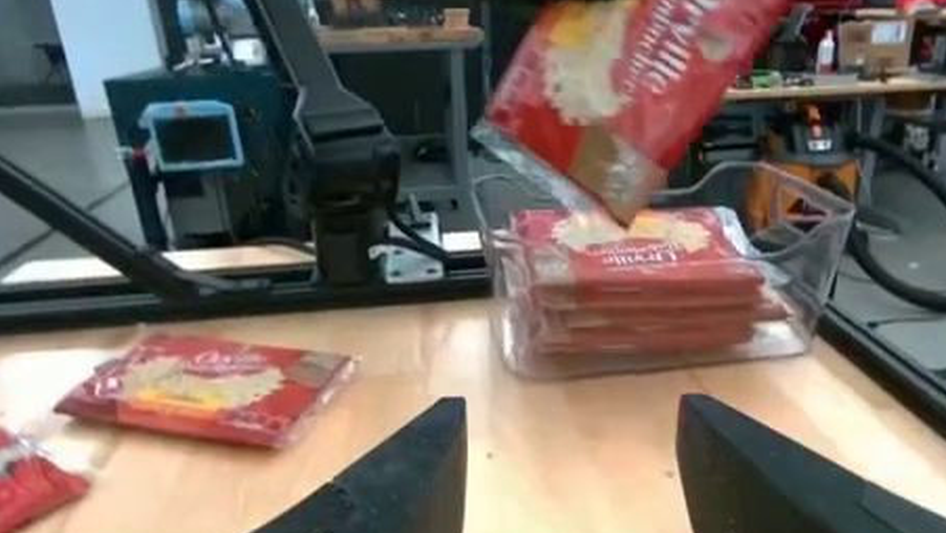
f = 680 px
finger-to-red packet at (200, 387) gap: 0.40 metres
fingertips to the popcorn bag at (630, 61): 0.23 metres
